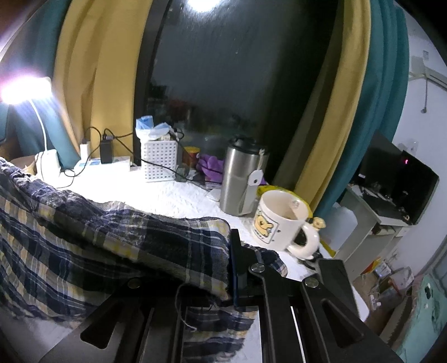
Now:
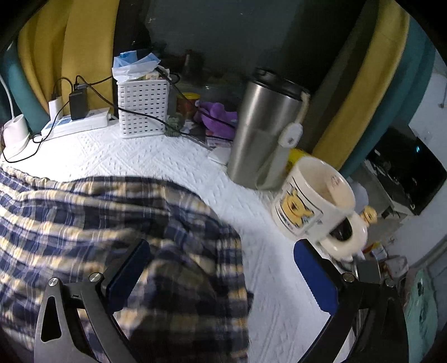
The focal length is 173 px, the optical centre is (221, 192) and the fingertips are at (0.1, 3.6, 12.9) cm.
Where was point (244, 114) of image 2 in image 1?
[227, 167]
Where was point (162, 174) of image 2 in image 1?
[175, 208]
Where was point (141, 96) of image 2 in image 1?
[158, 152]
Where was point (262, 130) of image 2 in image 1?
[238, 177]
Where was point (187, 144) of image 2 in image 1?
[191, 187]
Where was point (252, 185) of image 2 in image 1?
[236, 213]
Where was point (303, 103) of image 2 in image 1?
[260, 157]
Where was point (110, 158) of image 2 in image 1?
[137, 195]
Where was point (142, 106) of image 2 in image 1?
[159, 159]
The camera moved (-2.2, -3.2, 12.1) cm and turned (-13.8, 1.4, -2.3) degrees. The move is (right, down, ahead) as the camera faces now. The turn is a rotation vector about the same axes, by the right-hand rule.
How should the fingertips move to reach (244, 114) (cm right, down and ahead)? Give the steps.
Match in image 1: (227, 167)
Lens distortion: too large to triangulate
Depth ≈ 19.8 cm
Right of the camera ≈ 2.9 cm
Down from the camera ≈ -9.6 cm
Offset = (right, down, depth) − fingertips = (2.9, -9.6, 19.8) − (0.1, 3.6, 12.9) = (2.8, -13.2, 6.9) cm
Between the fingers? no
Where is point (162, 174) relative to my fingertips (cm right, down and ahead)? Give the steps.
Match in image 1: (175, 208)
Lens distortion: too large to triangulate
Depth ≈ 24.5 cm
Right of the camera ≈ -8.7 cm
Down from the camera ≈ -2.5 cm
Offset = (right, down, depth) − fingertips = (-8.7, -2.5, 24.5) − (0.1, 3.6, 12.9) = (-8.8, -6.1, 11.6) cm
Between the fingers? no
